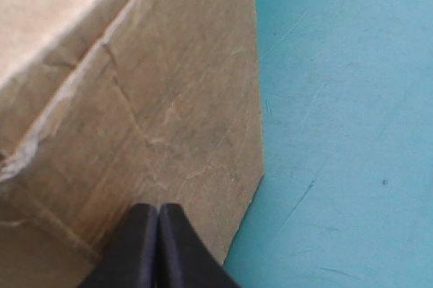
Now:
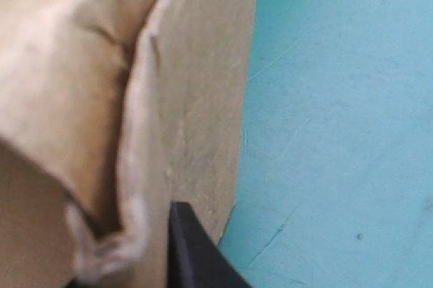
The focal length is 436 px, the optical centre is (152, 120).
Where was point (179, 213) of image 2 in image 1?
on the gripper
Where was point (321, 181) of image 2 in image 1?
[343, 137]
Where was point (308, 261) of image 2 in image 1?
[340, 209]
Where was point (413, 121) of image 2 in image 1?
[422, 72]
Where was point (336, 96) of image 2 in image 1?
[347, 59]
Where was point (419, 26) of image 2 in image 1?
out of view
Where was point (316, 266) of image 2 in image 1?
[348, 213]
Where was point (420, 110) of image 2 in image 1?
[427, 61]
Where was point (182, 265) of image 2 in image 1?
on the gripper
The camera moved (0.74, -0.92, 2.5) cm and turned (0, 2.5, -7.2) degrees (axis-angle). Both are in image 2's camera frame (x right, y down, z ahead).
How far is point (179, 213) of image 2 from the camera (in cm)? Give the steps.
Same point in image 1: it moves with the camera, so can't triangulate
Depth by eye ≈ 11.0 cm
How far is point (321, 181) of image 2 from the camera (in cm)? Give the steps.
Same point in image 1: (343, 137)
Lens distortion: small
Corrected for the turn = (343, 137) rotated by (0, -2.5, 7.2) degrees = (317, 159)
Parallax in y = 159 - 181 = -22 px
Pixels from centre = 159 - 120 = 39 px
Depth = (focal length × move down - pixels from centre × move ahead) / parallax = (436 × (-0.92) - 39 × 2.5) / (-22) = (-401.12 - 97.5) / (-22) = -498.62 / (-22) = 22.7 cm
